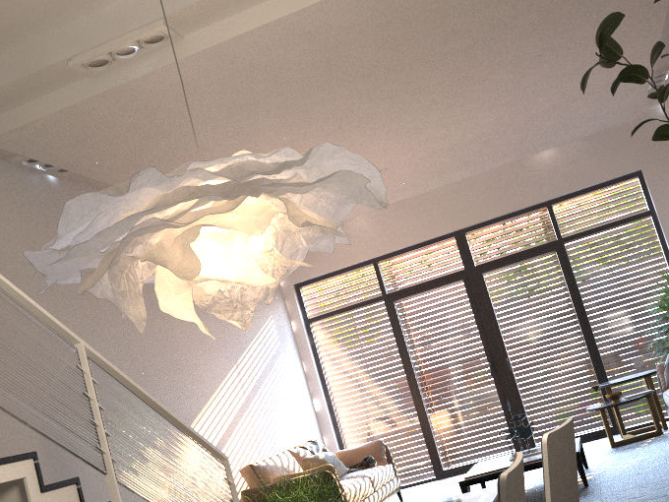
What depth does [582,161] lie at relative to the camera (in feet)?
34.6

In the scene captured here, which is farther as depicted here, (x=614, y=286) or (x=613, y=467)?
(x=614, y=286)

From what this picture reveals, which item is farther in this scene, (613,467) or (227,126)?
(613,467)

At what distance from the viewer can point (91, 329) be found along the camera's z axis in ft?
22.1

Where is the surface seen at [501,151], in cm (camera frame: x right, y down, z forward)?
(186, -111, 976)

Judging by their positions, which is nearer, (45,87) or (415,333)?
(45,87)

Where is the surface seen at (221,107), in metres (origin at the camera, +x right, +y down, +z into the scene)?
(-0.80, -1.01, 6.22)

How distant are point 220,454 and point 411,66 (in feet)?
10.2

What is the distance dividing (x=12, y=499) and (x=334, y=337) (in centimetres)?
743

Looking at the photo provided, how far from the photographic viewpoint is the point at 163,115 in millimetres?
6063

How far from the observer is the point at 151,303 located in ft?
25.6

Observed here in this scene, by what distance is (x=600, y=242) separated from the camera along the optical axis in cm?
1055

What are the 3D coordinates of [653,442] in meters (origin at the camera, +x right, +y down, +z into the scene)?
(3.19, 1.91, 8.62)

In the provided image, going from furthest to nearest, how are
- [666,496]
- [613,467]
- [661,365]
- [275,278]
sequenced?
[661,365]
[613,467]
[666,496]
[275,278]

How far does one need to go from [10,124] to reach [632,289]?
7498mm

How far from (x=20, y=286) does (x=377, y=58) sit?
2.95 m

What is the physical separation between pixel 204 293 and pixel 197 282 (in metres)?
0.20

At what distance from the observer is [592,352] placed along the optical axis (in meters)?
10.4

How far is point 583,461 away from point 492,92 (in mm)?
3532

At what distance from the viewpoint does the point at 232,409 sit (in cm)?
872

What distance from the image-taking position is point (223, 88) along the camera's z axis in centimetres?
589

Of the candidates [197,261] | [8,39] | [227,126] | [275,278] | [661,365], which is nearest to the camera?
[197,261]

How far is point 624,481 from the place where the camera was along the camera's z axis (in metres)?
6.84
